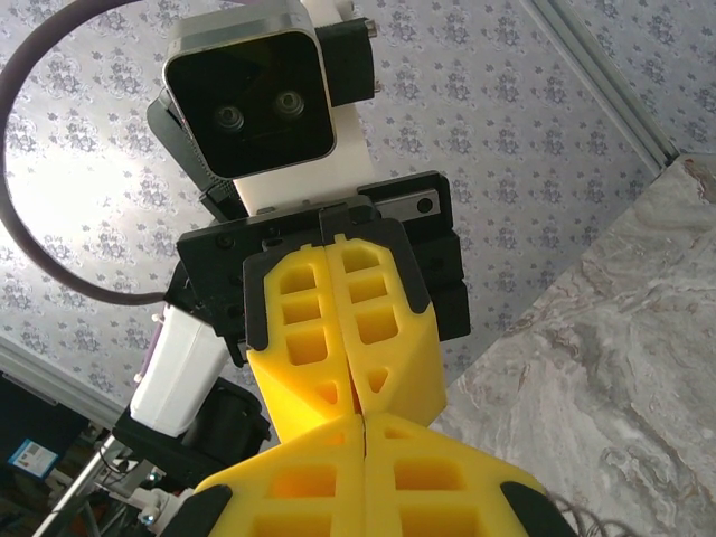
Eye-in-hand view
> For this image, determine the depth of the surface at (649, 413). Answer in inches.
19.9 inches
> How much deeper does the surface at (253, 171) sit in the image than the surface at (318, 418) in inches?
1.6 inches
> am i right that the surface at (655, 181) is further from camera than the surface at (210, 396)
yes
> Range to the surface at (599, 132) in inches?
30.5 inches
> What's the distance from my viewpoint to the surface at (118, 280) in inches?
29.3 inches
> What is the Euclidean distance between the surface at (210, 396) and the surface at (655, 181) in inches?
30.9 inches
